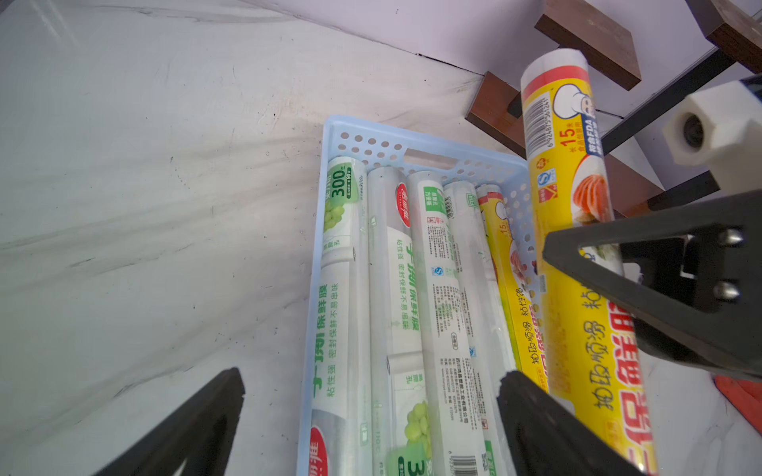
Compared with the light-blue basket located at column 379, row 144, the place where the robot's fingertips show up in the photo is lower.
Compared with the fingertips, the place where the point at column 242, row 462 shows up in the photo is lower.
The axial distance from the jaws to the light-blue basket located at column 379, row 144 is 23.8 centimeters.
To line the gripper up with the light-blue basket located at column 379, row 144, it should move 0.5 centimeters right and 3.8 centimeters up.
